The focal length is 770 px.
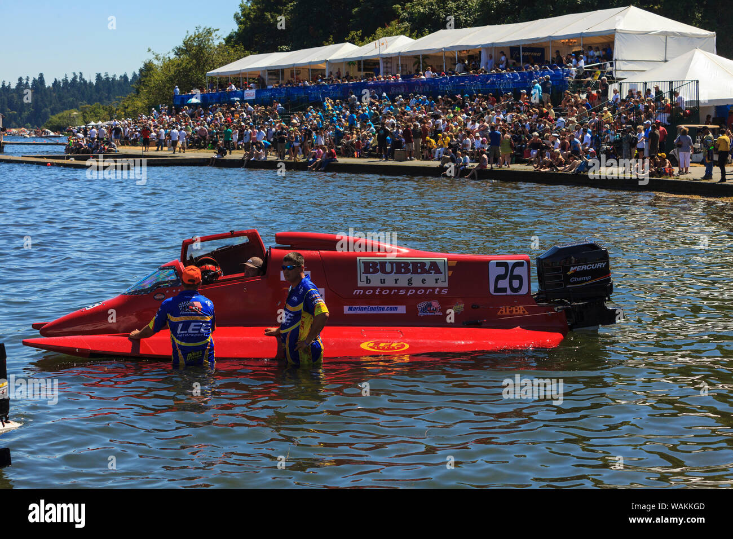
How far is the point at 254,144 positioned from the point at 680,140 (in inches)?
986

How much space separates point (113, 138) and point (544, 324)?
170 feet

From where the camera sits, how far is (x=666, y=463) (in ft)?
25.7

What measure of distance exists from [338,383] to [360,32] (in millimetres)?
71769

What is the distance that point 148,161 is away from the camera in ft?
154

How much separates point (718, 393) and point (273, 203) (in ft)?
69.5

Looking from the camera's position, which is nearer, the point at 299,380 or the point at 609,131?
the point at 299,380

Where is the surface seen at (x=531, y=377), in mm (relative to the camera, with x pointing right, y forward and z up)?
(2258, 10508, -1474)

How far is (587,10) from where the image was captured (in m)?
58.3

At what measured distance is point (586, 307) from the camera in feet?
39.0

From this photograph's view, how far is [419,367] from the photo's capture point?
1098 cm

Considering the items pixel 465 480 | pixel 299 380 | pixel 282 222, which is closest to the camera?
pixel 465 480

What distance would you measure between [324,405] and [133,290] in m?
3.96

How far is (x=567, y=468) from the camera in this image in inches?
306

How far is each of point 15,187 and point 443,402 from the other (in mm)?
35083

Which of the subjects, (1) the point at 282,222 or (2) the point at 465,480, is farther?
(1) the point at 282,222

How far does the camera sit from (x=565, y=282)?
11688mm

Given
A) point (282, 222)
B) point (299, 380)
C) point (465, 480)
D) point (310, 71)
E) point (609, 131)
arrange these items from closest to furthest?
point (465, 480) → point (299, 380) → point (282, 222) → point (609, 131) → point (310, 71)

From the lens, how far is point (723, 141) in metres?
26.0

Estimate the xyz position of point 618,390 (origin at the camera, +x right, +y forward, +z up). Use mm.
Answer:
(3280, 10031, -1576)

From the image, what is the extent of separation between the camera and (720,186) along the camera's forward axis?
1005 inches

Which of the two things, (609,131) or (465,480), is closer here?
(465,480)

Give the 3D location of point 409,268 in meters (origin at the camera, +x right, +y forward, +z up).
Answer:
(0.66, 11.76, 0.02)
